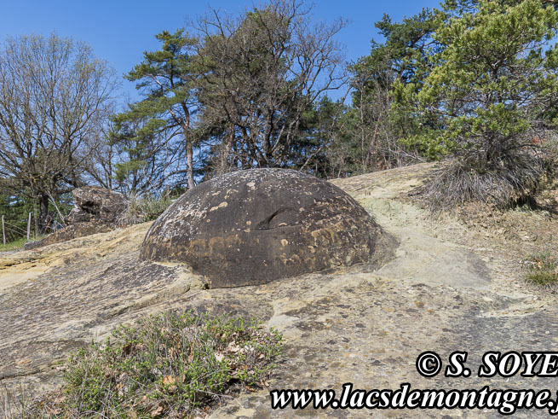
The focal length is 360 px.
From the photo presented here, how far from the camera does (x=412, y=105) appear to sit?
622cm

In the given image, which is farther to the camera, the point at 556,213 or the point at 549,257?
the point at 556,213

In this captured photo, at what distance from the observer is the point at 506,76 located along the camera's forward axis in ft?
18.8

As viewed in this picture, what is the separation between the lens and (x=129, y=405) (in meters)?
1.98

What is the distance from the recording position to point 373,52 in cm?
1861

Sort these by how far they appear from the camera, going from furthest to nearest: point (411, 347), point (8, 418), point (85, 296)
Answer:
point (85, 296)
point (411, 347)
point (8, 418)

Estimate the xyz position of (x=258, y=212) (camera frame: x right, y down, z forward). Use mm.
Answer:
(-238, 29, 4141)

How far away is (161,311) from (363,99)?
736 inches

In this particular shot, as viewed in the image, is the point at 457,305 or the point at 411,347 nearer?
the point at 411,347

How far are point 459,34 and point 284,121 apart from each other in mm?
15574

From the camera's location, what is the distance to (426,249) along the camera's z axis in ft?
14.9

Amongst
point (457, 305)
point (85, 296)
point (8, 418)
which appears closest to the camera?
point (8, 418)

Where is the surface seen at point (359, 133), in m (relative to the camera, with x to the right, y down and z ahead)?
(4.30, -4.04, 19.14)

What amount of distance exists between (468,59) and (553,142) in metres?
3.33

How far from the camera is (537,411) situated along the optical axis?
6.12 ft

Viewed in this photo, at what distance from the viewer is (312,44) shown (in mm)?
17389

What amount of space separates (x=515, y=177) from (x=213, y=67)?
16436mm

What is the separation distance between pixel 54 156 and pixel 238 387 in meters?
19.6

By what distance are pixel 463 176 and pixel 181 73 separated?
18.3m

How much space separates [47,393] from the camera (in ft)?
7.02

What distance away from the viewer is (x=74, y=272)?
5197mm

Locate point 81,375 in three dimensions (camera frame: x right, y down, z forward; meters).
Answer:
(-1.18, 0.98, 2.11)

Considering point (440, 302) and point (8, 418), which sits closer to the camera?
point (8, 418)
